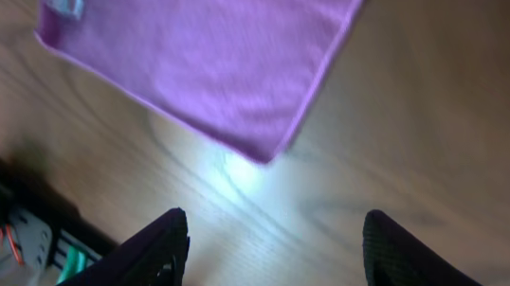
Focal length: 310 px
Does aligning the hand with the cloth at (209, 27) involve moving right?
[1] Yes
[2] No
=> 2
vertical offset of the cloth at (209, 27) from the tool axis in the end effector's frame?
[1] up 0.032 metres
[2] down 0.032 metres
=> 1
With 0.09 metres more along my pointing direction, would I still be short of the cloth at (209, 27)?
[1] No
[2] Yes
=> 2
